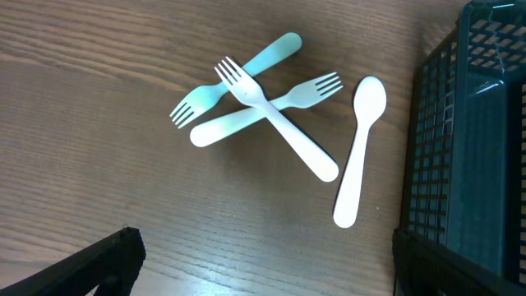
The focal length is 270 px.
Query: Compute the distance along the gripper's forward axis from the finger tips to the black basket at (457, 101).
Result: 125 millimetres
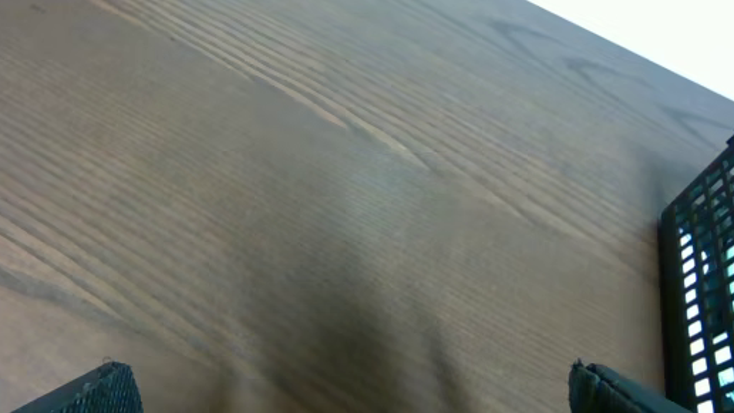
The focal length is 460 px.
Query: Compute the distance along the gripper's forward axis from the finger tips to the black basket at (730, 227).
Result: 165 millimetres
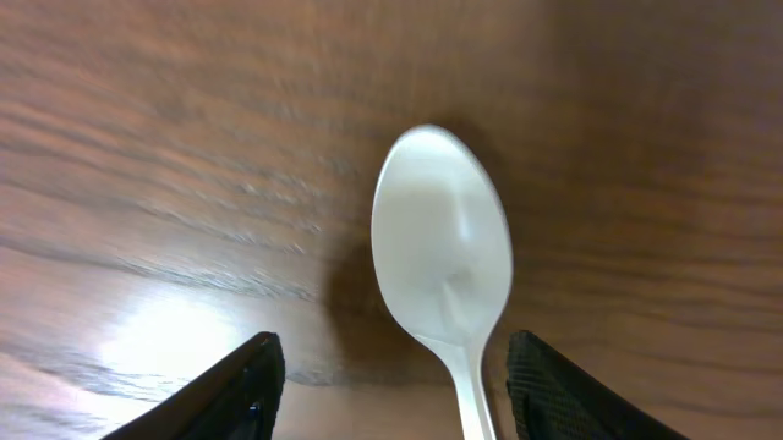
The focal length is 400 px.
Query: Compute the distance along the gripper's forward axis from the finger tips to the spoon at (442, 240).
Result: 30 millimetres
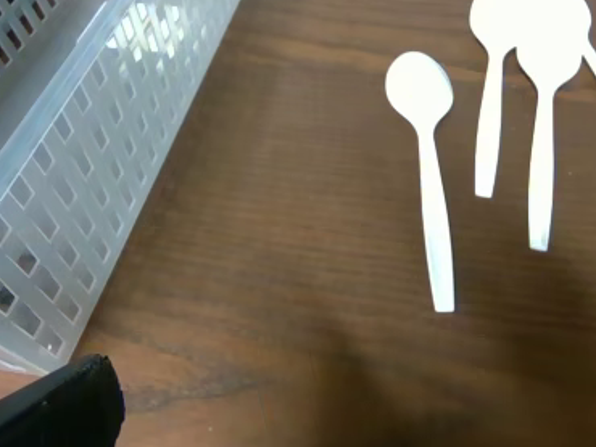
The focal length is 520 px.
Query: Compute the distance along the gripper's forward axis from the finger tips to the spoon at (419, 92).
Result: 224 millimetres
